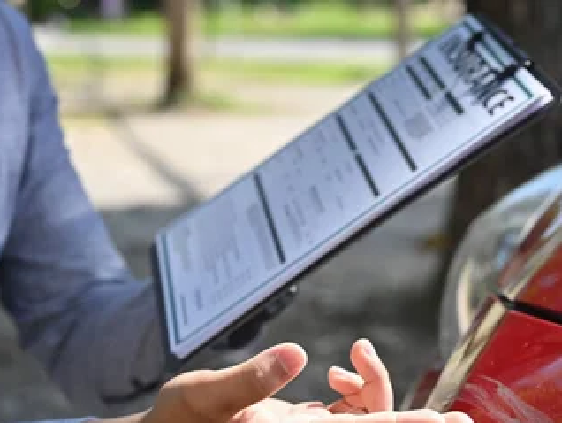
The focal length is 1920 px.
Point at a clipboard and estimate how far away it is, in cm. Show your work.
Location: (341, 181)
Endpoints: (161, 312), (522, 53)
Span in the image = √((522 - 161)² + (312 - 53)²) = 444 px
True span ≈ 27.7 cm
Depth = focal length · true span / span in the image = 1920 · 27.7 / 444 = 119.8 cm
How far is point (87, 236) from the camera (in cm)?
140.3
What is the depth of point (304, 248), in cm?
114.6
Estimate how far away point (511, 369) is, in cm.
108.2
